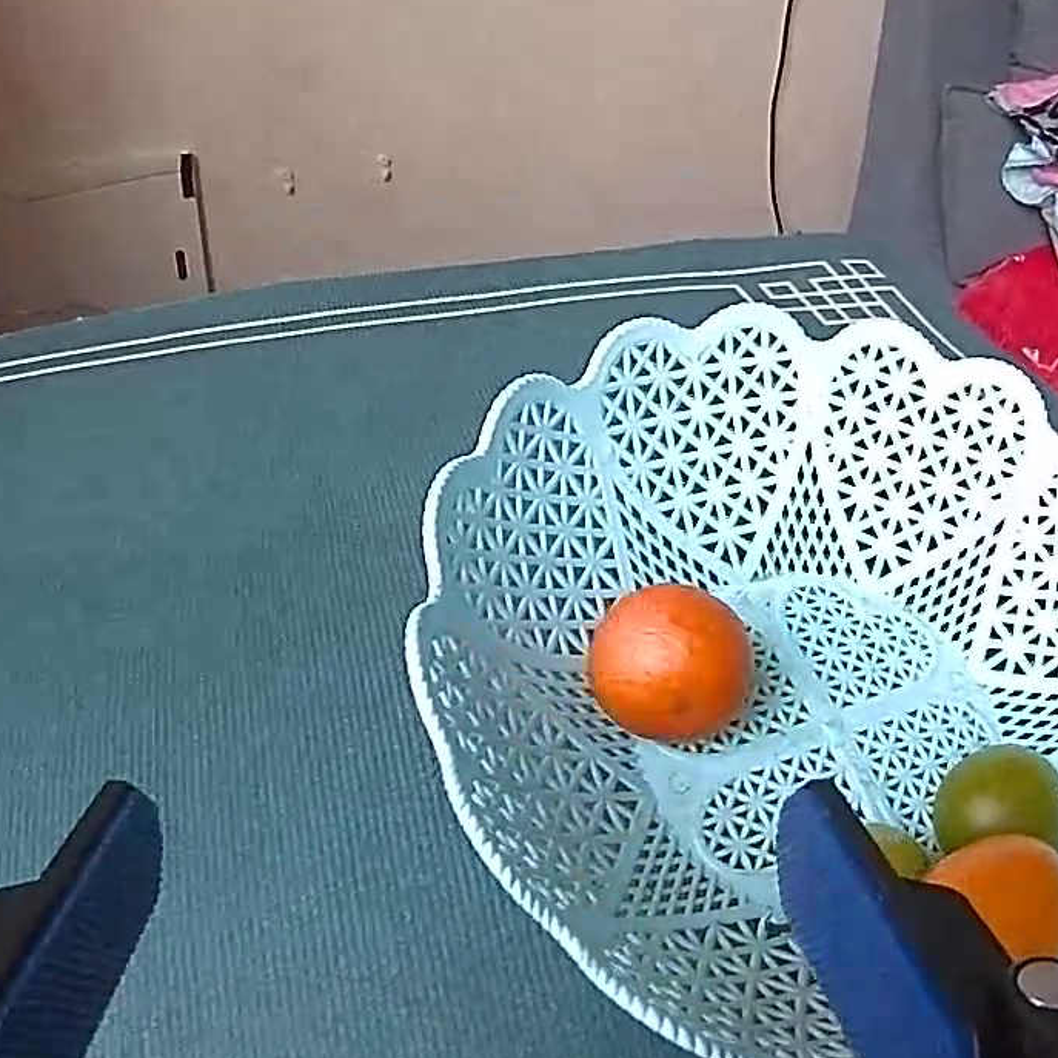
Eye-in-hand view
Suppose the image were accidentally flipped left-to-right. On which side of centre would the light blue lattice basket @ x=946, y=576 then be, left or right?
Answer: Left.
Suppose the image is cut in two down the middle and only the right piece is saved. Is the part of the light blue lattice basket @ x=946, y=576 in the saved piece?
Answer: Yes.
